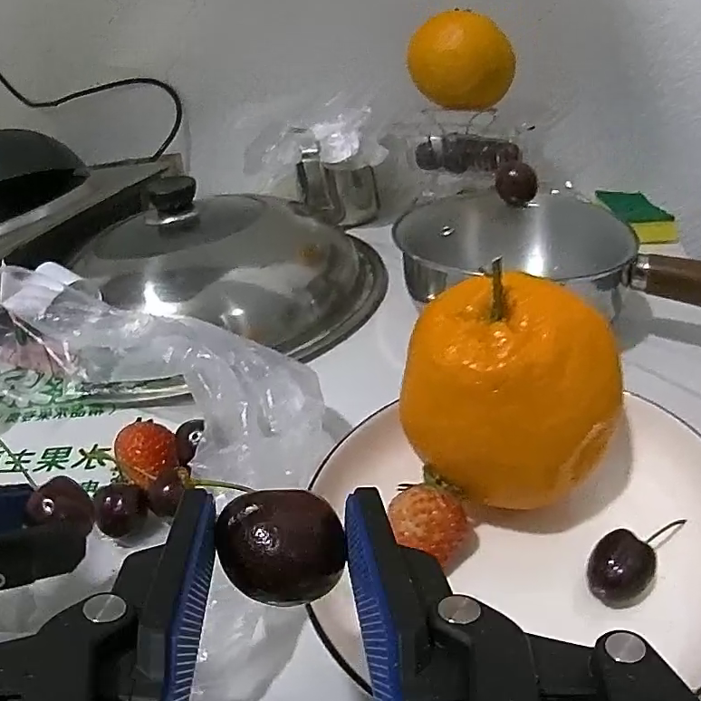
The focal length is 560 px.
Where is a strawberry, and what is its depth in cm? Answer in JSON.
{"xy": [142, 445], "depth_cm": 27.1}
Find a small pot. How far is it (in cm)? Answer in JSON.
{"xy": [565, 240], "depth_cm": 32.3}
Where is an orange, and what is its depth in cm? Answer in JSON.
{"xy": [514, 404], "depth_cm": 17.3}
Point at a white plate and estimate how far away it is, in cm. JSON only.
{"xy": [660, 474], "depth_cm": 20.6}
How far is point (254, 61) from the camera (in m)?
0.615
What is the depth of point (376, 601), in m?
0.083
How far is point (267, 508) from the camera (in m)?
0.116
